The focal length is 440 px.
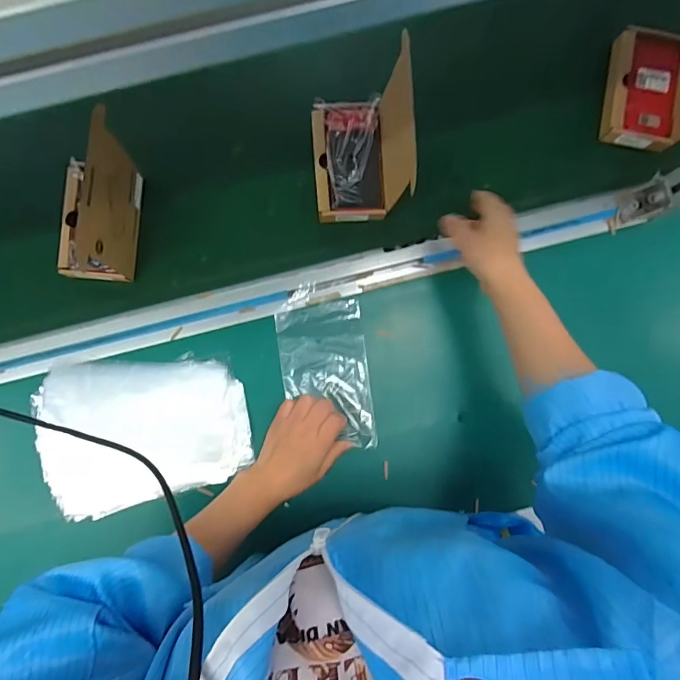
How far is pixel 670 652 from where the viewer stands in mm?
167

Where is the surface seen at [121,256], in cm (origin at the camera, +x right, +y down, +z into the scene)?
(-24.7, -9.3, 49.8)

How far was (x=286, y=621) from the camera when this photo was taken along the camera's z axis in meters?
0.228

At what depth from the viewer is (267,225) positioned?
56.3cm

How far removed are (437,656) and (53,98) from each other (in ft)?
0.890

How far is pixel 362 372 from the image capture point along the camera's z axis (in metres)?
0.531

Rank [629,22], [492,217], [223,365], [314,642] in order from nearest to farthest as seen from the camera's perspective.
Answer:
[314,642] < [492,217] < [223,365] < [629,22]

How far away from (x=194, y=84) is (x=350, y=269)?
0.271m

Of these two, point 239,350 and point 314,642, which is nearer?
point 314,642

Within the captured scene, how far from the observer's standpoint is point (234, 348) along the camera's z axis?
0.525 meters

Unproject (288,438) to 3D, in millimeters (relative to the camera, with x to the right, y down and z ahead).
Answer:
(-57, 108, 470)

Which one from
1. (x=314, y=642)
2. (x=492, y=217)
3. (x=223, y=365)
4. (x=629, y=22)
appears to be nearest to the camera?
(x=314, y=642)

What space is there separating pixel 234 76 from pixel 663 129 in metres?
0.522

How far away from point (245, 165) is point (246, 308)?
177 millimetres

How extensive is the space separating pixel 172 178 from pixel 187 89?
0.097 metres

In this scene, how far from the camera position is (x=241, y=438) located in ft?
1.671

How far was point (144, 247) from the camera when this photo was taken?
0.541 metres

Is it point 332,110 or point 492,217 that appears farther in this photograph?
point 332,110

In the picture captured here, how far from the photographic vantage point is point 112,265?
0.481m

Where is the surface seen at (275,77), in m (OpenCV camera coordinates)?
(-0.076, -0.302, 0.527)

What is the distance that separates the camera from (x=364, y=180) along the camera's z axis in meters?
0.523

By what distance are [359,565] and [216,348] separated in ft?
1.106

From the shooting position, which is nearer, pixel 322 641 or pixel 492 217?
pixel 322 641
